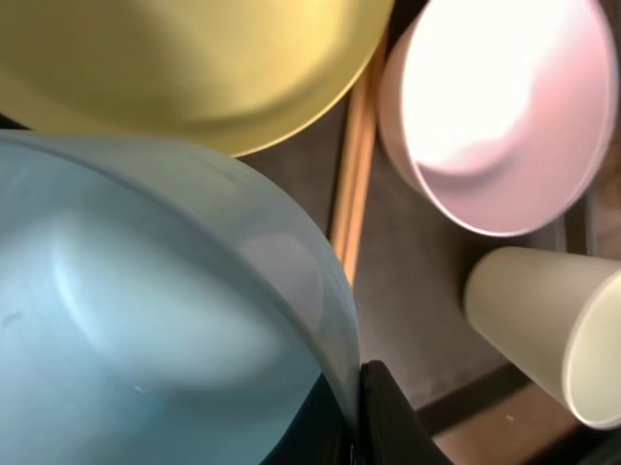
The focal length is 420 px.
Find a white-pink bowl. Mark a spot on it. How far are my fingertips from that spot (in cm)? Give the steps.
Where the fingertips would meet: at (347, 381), depth: about 9.5 cm
White-pink bowl: at (498, 89), depth: about 23.4 cm
Forward = object depth - fingertip depth = 23.4 - 9.5 = 13.9 cm
Right of the fingertips: about 8.3 cm
Down from the fingertips: about -11.4 cm
Straight-line distance = sqrt(forward^2 + right^2 + down^2) = sqrt(13.9^2 + 8.3^2 + (-11.4)^2) = 19.8 cm
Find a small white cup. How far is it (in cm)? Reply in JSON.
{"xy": [578, 315], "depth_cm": 17.2}
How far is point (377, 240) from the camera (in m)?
0.22
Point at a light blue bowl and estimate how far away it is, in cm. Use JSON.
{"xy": [145, 317], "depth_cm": 14.2}
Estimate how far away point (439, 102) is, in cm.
22.2
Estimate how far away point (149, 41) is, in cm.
16.5
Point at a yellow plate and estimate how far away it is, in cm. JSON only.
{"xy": [220, 72], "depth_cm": 17.6}
